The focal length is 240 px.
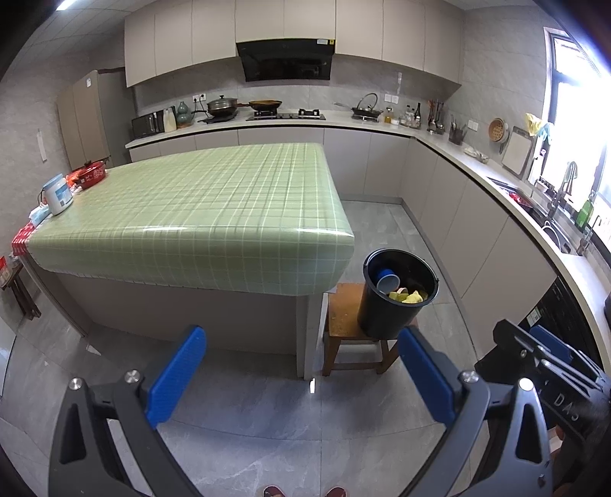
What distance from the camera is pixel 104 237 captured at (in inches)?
18.38

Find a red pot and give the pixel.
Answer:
(88,174)

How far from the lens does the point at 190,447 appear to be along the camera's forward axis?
2.482 feet

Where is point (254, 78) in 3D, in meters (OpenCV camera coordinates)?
(-0.449, -1.886, 1.850)

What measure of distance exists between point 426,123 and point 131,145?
3.334m

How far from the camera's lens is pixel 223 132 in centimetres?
183.1

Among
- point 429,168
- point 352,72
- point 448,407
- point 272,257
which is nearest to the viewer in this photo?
point 448,407

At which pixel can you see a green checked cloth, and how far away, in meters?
[199,214], 0.510 meters

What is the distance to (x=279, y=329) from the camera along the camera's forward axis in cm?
99.7

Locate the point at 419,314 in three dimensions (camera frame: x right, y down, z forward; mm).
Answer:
(776, 343, 1318)

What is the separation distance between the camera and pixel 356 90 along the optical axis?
1945mm

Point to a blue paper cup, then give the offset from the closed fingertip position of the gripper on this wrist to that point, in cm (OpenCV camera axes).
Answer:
(387,281), offset (30.3, 3.6, 62.2)

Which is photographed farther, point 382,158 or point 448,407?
point 382,158

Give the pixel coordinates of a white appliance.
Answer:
[57,194]

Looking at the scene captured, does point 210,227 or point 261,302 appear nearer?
point 210,227

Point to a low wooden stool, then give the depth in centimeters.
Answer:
(346, 315), 84.9 centimeters

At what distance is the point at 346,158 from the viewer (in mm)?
2008

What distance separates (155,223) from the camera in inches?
19.19

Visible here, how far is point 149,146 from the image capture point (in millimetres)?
1861

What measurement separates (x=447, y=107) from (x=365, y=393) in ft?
9.241

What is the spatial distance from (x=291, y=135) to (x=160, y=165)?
1359 mm

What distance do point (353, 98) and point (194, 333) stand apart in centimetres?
268.9
